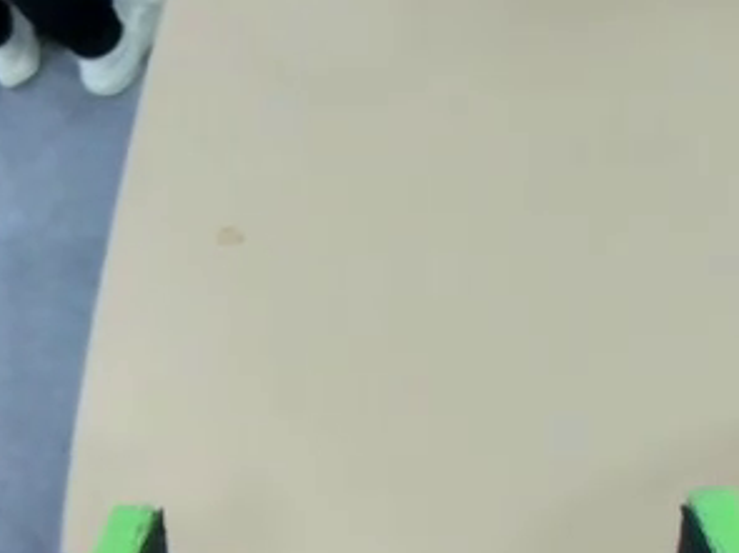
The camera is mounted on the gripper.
Query: Depth of the point at (346, 61) from the viewer? Reply in plain English.
Result: That's 0.687 m.
Query: Depth of the point at (361, 11) from the viewer? Reply in plain English.
Result: That's 0.693 m.
Query: Depth of the point at (562, 384) from the viewer? Reply in plain English.
Result: That's 0.607 m.
Query: Depth of the point at (28, 399) from the viewer? Reply in plain English.
Result: That's 1.675 m.
